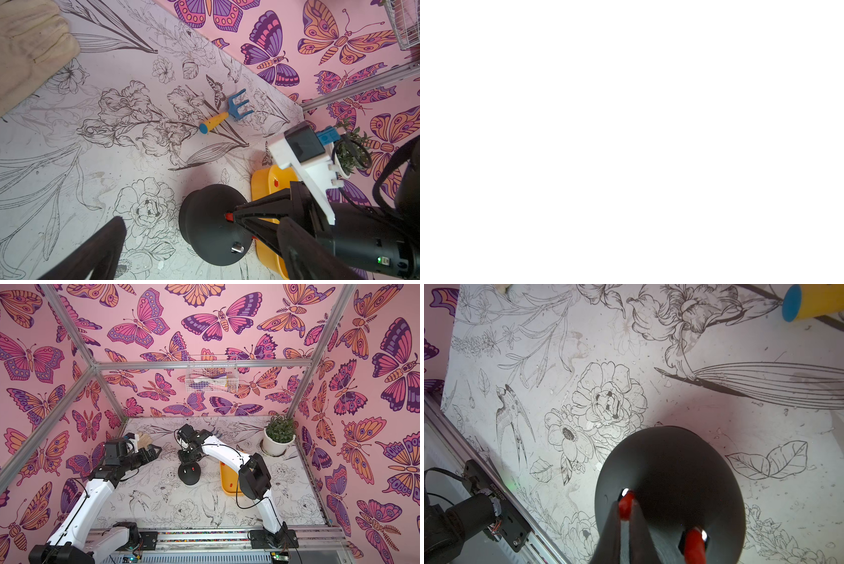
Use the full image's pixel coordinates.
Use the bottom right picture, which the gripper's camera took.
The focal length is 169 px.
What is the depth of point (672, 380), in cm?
19.1
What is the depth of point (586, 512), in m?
0.27
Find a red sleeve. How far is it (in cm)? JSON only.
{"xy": [626, 510], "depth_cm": 9.1}
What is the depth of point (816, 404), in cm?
14.8
